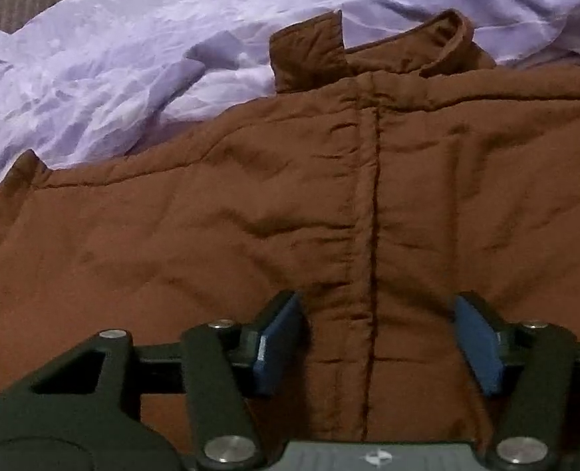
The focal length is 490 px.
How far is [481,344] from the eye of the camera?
10.4cm

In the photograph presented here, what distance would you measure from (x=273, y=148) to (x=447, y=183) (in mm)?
68

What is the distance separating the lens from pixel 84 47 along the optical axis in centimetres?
73.3

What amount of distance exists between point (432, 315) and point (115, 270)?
0.119 meters

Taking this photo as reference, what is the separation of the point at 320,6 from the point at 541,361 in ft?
1.435

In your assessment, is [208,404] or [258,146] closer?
[208,404]

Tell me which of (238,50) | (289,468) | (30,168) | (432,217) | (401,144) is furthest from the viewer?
(238,50)

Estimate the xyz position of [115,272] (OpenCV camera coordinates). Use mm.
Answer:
(-68, 15, 184)

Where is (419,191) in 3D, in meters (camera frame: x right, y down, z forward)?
(0.046, -0.016, 0.172)

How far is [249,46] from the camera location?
0.452m

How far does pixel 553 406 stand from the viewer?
63 millimetres

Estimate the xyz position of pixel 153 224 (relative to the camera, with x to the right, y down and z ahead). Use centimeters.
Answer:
(-5.6, -0.4, 19.9)

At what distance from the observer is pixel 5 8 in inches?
54.50

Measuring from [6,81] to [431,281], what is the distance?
2.766 feet

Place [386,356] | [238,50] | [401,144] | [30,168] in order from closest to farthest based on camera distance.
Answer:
[386,356], [401,144], [30,168], [238,50]

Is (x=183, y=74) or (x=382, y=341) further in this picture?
(x=183, y=74)

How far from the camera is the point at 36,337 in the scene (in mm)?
174

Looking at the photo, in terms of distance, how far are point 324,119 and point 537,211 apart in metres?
0.092

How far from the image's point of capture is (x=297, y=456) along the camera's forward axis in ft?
0.195

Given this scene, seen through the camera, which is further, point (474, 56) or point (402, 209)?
point (474, 56)

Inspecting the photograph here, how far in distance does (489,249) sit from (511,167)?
40mm

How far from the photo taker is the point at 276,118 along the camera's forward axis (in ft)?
0.678

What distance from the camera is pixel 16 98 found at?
676mm
